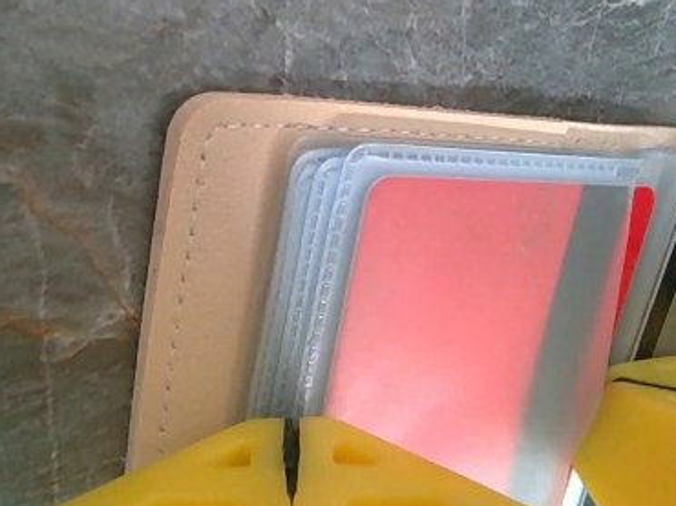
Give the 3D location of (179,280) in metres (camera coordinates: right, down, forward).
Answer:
(-0.018, 0.003, 0.083)

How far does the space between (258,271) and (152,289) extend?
0.042 ft

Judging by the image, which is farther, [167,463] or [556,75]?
[556,75]

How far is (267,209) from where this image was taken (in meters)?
0.08

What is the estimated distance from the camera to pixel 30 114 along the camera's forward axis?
68mm

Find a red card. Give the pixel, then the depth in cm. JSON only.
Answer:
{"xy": [454, 316], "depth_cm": 10.2}

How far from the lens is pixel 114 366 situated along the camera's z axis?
85 mm

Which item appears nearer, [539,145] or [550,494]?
[539,145]

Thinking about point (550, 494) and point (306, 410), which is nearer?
point (306, 410)

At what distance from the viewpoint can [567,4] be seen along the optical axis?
0.333 ft

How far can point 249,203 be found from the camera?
0.272ft

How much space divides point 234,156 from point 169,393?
3.1 cm

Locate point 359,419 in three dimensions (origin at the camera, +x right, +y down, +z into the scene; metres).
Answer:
(0.003, 0.023, 0.101)

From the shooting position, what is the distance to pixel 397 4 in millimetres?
86

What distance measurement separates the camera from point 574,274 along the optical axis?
4.31 inches

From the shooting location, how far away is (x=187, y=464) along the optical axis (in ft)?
0.26

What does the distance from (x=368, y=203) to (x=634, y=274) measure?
0.06 metres

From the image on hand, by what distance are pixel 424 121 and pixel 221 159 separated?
0.03 metres
